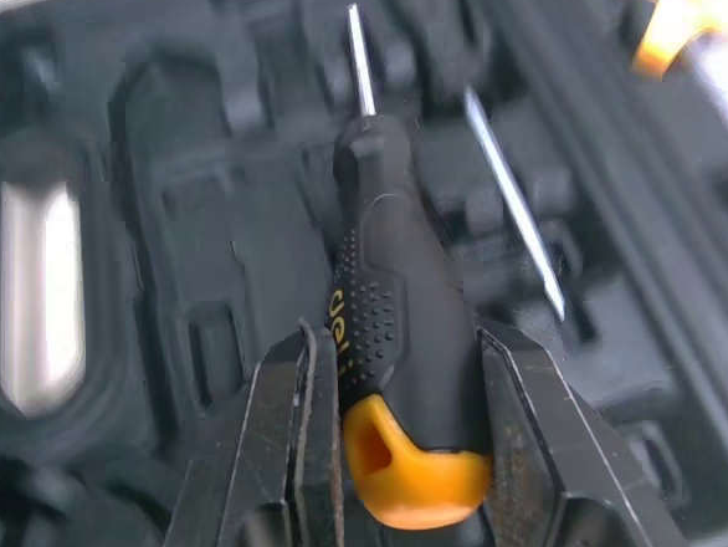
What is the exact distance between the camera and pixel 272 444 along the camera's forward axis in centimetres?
6.2

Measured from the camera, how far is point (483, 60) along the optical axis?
157mm

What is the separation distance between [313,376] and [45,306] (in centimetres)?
11.7

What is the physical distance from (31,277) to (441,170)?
12.9 cm

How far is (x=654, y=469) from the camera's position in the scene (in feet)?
0.371

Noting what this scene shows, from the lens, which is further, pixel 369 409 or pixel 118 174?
pixel 118 174

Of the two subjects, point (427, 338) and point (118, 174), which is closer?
point (427, 338)

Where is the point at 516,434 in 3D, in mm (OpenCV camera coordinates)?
(21, 22, 68)

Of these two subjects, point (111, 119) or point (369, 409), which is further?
point (111, 119)

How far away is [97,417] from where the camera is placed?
4.99 inches

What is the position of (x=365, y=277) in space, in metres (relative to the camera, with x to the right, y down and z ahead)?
(0.000, 0.001, 0.091)

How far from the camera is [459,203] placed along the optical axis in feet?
0.471

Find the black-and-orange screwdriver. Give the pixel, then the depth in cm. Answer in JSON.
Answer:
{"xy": [384, 269], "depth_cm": 9.1}

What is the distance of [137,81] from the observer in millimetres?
177

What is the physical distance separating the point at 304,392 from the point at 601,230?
0.326 ft

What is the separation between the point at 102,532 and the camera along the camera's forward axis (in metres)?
0.118

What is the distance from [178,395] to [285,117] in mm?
95

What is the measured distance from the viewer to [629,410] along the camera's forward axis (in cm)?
11.9
